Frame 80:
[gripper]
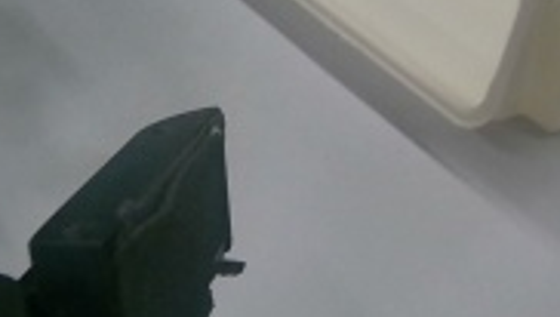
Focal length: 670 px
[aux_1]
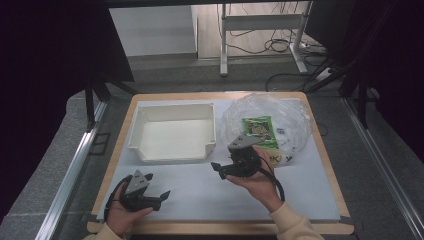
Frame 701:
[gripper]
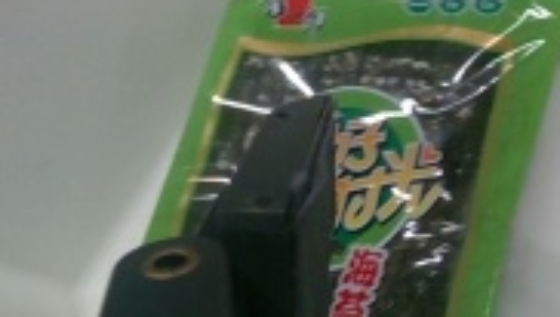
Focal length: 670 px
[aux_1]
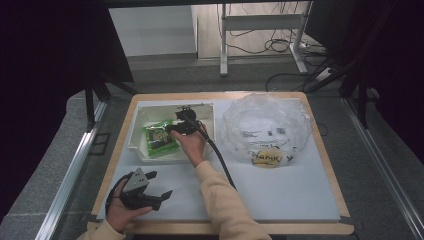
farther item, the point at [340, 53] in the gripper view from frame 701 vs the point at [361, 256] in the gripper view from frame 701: The point at [340, 53] in the gripper view from frame 701
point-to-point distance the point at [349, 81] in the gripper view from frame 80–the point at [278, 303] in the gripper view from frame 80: 3.7 inches
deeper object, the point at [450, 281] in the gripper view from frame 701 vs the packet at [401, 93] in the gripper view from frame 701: The packet at [401, 93] in the gripper view from frame 701
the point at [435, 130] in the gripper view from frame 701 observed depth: 6.3 inches
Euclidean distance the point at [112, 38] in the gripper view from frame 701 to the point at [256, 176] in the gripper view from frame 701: 5.4 inches
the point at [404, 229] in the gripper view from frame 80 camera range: 9.0 inches
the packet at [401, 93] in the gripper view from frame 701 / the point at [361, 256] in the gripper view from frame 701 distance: 1.7 inches
